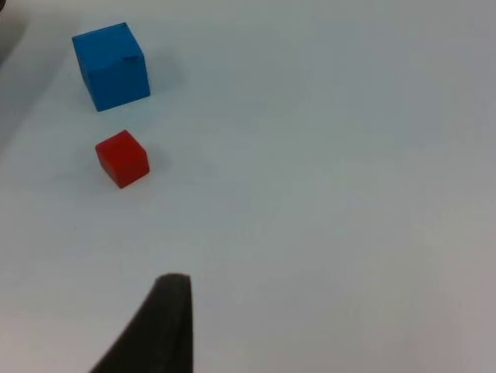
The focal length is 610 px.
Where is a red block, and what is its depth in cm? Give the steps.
Pixel: (123, 158)
Edge pixels: (111, 137), (135, 180)
Span in pixels = √((135 − 111)² + (180 − 137)²) = 49 px
Physical span ≈ 3.8 cm
Depth = focal length × physical span / span in pixels = 610 × 3.8 / 49 = 47.3 cm
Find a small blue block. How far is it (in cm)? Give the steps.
Pixel: (110, 54)
Edge pixels: (102, 29), (123, 103)
Span in pixels = √((123 − 102)² + (103 − 29)²) = 77 px
Physical span ≈ 6.5 cm
Depth = focal length × physical span / span in pixels = 610 × 6.5 / 77 = 51.5 cm
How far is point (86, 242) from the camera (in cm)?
44.6
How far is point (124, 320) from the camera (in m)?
0.406
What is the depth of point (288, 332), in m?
0.397
